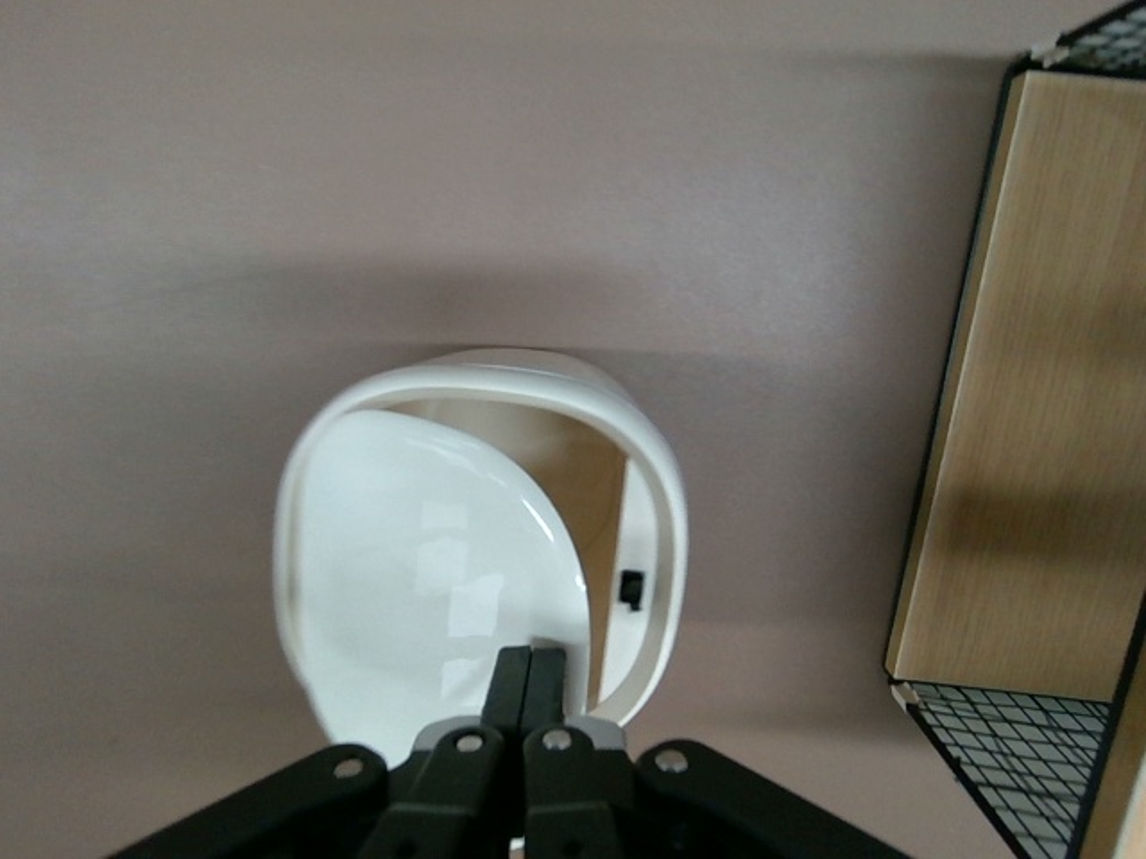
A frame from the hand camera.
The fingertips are twenty centimetres off the table.
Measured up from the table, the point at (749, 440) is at zero centimetres.
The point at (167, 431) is zero centimetres above the table.
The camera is thirty-four centimetres above the table.
